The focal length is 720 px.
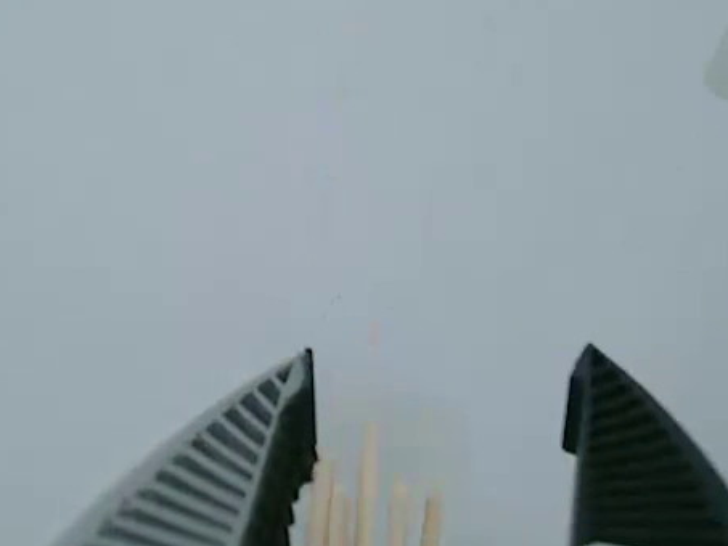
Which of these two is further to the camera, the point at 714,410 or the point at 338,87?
the point at 714,410

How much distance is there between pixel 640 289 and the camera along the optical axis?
1.267 ft

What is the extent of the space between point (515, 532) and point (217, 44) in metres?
0.325

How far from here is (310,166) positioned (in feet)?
1.142

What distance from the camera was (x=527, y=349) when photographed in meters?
0.396

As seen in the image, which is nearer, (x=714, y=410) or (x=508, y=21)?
(x=508, y=21)

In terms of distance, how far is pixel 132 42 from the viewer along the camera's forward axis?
0.323m

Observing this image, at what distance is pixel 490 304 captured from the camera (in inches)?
15.12

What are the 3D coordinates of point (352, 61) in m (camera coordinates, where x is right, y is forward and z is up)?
(-0.005, 0.332, 0.098)

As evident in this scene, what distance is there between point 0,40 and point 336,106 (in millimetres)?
149

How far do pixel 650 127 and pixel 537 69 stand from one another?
6.4 centimetres

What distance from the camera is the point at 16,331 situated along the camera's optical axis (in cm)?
38.1

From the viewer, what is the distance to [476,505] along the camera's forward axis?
0.434 meters

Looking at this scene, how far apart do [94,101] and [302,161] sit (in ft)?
0.318

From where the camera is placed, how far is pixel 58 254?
36.4cm

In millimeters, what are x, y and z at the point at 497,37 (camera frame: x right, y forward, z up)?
(62, 333, 110)

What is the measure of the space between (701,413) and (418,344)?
0.173 metres

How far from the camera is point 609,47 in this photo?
1.105ft

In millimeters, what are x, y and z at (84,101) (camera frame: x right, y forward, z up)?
(-126, 331, 77)

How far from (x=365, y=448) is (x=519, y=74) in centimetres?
21.9
